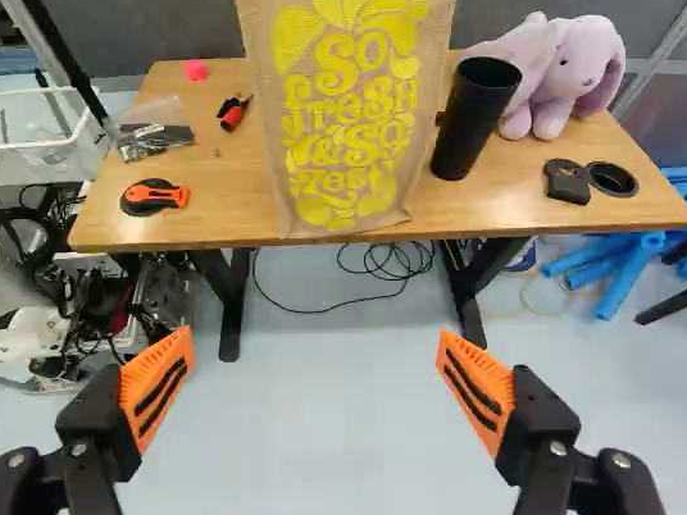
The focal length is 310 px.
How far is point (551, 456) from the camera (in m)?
0.102
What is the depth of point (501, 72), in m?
0.446
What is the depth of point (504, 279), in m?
1.227
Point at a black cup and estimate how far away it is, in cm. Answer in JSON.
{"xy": [460, 145], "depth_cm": 48.8}
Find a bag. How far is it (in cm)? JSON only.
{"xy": [346, 30], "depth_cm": 28.4}
